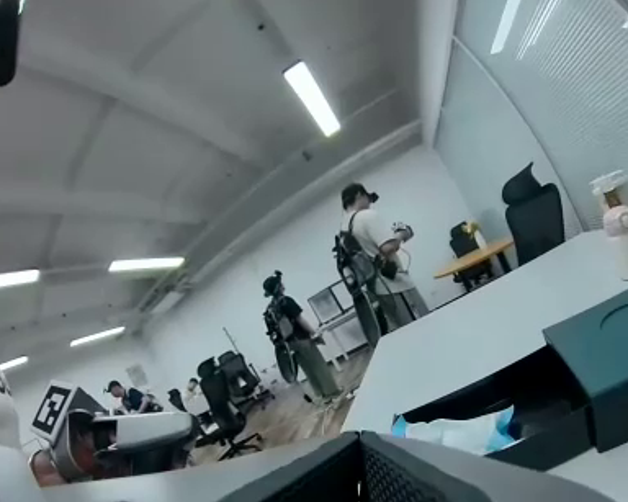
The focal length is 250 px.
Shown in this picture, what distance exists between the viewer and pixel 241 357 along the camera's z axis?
3792 millimetres

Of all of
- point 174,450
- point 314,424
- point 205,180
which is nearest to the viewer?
point 174,450

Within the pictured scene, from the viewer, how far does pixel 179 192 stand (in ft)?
12.512

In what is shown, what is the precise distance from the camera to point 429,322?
0.818 meters

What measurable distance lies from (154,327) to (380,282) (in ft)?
20.339

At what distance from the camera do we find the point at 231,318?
4.793 m

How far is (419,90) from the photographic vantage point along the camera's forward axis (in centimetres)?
287.8

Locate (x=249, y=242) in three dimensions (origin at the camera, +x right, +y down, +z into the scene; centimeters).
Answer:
(-122.3, -17.1, 478.7)

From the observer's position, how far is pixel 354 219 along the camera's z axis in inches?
68.77

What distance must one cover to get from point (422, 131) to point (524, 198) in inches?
119.04

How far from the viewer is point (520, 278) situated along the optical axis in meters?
0.657

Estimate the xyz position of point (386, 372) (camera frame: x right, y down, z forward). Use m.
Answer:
(0.190, 0.320, 0.585)

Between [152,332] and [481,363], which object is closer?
[481,363]

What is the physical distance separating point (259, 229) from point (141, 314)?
10.757 feet

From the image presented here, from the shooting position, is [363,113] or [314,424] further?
[363,113]

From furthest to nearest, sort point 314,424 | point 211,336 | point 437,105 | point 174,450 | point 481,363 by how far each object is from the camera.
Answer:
point 211,336
point 437,105
point 314,424
point 481,363
point 174,450

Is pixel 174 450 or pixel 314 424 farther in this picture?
pixel 314 424

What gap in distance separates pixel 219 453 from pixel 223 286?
310.8 cm

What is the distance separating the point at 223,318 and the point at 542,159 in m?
5.341

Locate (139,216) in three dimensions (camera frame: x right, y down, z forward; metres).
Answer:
(-2.697, -0.623, 3.641)

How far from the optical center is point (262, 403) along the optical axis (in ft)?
12.920

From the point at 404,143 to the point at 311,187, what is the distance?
67.24 inches

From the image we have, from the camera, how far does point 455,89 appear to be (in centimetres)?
208.0
